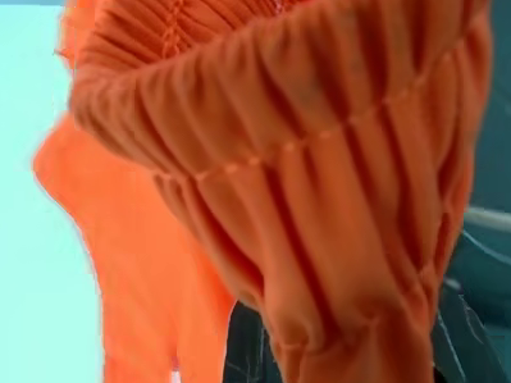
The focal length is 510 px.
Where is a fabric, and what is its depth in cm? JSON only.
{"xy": [304, 133], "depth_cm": 6.8}
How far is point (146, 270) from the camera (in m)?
0.175
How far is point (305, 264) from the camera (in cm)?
7.0
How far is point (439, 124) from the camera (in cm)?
7.1
